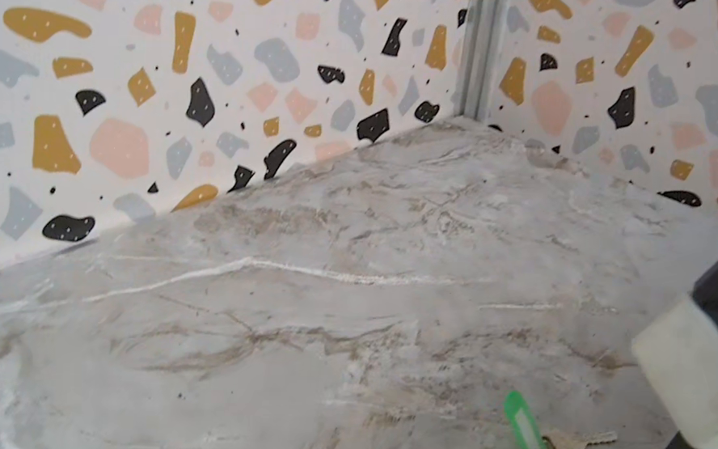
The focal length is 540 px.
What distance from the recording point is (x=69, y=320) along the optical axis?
0.402m

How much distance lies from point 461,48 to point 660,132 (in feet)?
0.900

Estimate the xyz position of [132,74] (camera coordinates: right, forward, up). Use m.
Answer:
(-0.215, 0.520, 0.126)

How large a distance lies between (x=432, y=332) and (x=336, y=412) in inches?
4.23

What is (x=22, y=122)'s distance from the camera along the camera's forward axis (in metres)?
0.467

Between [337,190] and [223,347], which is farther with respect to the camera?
[337,190]

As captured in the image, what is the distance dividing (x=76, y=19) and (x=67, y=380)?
0.957ft

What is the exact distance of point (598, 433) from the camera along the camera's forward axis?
345mm

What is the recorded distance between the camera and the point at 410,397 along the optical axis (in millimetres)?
359

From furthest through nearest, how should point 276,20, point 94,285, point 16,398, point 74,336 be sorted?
point 276,20 → point 94,285 → point 74,336 → point 16,398

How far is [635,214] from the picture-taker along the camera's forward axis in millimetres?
586

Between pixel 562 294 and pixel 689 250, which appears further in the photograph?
pixel 689 250

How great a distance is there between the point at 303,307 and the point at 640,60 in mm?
489

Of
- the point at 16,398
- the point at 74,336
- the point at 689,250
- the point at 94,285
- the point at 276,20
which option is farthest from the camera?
the point at 276,20

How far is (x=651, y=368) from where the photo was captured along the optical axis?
0.457 feet

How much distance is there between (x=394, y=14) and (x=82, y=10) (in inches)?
14.45

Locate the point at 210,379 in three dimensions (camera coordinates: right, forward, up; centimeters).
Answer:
(-10.5, 35.9, -10.3)

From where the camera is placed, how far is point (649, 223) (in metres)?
0.571

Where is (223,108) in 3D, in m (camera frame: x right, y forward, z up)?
(-0.148, 0.597, 0.109)

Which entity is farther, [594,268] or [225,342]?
[594,268]

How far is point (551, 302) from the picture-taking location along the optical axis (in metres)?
0.456

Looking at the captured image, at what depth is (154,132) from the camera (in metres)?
0.552

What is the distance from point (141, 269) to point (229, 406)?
0.181 metres
